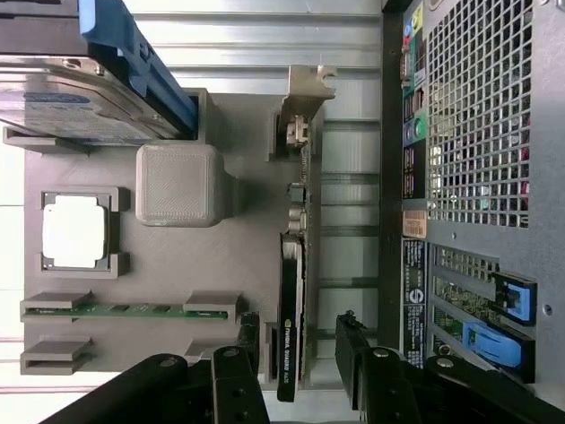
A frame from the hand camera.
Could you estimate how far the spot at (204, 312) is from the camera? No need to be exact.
240 mm
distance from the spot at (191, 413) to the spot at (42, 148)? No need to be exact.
216 mm
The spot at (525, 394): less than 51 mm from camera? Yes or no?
No
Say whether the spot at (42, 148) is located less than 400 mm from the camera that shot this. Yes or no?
Yes
